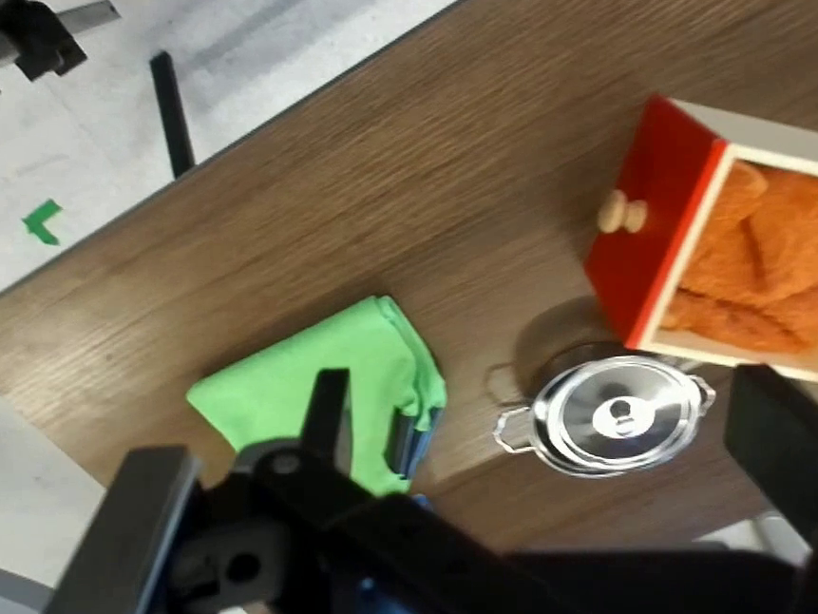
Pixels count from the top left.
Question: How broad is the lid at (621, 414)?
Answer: About 105 millimetres

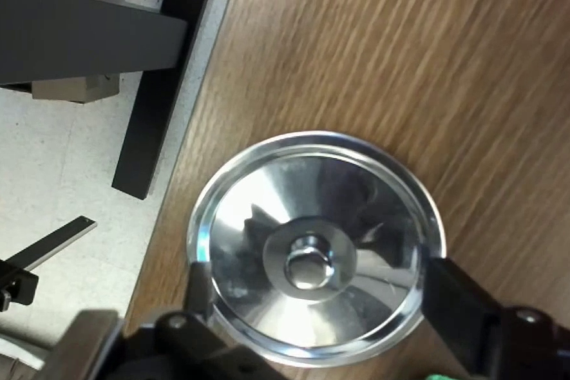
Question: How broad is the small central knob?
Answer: About 17 millimetres

